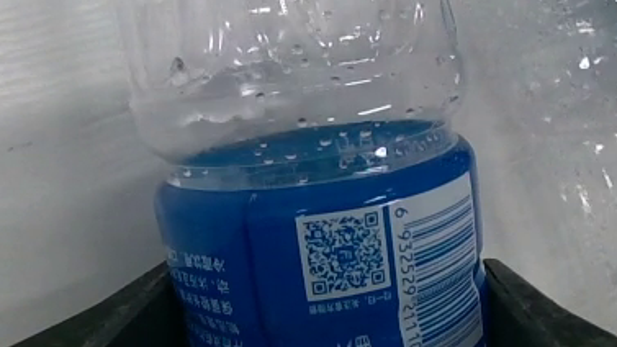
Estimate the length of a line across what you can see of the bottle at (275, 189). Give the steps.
True span ≈ 5.8 cm
Edges: (155, 206), (473, 162)
Span in the image = √((473 - 155)² + (206 - 162)²) = 321 px
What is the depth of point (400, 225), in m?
0.102
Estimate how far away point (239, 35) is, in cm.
15.4
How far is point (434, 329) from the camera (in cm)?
10.8
